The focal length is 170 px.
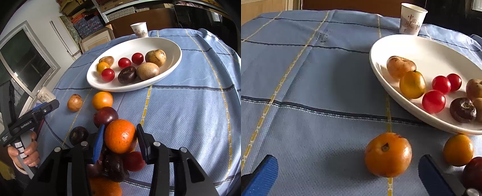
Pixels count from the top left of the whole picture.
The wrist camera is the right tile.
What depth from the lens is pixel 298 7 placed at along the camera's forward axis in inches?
41.11

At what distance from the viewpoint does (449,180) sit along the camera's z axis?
0.078m

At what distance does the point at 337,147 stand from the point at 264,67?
19.7 centimetres

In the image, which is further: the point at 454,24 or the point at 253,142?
the point at 454,24

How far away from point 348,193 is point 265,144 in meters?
0.106

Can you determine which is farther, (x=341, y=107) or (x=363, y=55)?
(x=363, y=55)

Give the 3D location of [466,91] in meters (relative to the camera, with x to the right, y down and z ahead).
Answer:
(0.186, -0.014, 0.270)

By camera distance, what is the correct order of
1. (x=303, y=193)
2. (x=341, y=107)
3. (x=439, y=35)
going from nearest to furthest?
1. (x=303, y=193)
2. (x=341, y=107)
3. (x=439, y=35)

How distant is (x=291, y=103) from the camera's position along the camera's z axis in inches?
8.59

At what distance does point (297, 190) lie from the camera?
0.141m

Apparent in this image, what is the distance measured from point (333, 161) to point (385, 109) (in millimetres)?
100

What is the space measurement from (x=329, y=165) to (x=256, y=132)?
0.096 meters

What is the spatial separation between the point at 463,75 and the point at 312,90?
12.19 inches

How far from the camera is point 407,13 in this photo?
1.322 ft

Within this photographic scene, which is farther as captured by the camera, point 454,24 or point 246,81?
point 454,24

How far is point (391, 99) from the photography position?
248mm

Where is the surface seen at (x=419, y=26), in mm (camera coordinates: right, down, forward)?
(160, -194, 430)

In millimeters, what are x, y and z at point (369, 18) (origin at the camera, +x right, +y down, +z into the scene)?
(28, -251, 506)

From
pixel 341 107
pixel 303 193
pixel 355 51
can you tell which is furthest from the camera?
pixel 355 51

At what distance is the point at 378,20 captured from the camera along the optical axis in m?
0.504

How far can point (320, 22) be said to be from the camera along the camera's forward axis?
443 millimetres

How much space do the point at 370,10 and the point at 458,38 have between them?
0.797 meters

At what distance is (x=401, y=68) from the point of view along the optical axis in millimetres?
248
